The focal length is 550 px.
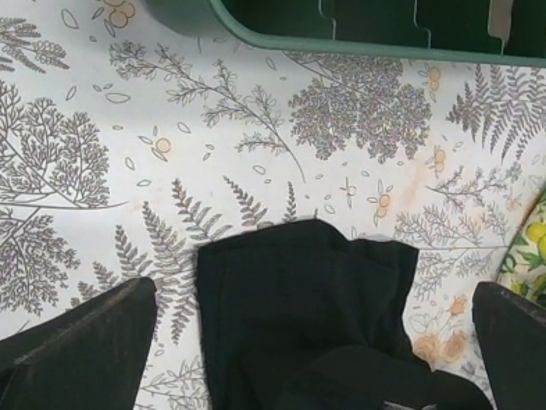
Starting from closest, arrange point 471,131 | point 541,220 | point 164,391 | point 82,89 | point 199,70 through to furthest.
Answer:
point 82,89
point 199,70
point 164,391
point 471,131
point 541,220

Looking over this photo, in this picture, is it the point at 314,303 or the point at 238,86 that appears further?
the point at 314,303

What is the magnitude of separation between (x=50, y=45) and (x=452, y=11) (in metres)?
0.216

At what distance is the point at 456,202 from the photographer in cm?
41.6

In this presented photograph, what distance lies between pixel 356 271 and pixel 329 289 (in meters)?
0.022

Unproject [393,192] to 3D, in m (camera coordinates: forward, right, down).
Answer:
(0.377, 0.085, -0.009)

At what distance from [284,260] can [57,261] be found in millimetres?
123

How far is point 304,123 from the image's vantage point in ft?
1.069

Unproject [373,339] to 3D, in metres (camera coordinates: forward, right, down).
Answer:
(0.364, 0.068, 0.092)

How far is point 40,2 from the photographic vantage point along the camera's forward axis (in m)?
0.242

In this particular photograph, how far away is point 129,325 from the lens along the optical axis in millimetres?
132

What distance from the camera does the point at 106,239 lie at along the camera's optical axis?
27.6 cm

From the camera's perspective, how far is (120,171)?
0.274 metres

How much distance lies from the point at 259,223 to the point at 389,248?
0.344 ft

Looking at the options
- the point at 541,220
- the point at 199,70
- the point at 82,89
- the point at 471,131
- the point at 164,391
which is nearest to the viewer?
the point at 82,89

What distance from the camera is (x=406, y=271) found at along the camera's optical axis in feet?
1.246

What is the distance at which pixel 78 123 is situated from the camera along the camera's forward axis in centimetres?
25.9

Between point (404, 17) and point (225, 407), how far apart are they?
24.1 centimetres

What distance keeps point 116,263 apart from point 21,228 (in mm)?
47

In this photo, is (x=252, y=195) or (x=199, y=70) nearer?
(x=199, y=70)

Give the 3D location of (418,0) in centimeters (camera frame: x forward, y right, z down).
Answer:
(33.2, 9.0, -12.5)

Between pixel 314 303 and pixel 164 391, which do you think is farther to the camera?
pixel 314 303

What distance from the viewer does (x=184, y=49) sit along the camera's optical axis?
0.915 ft
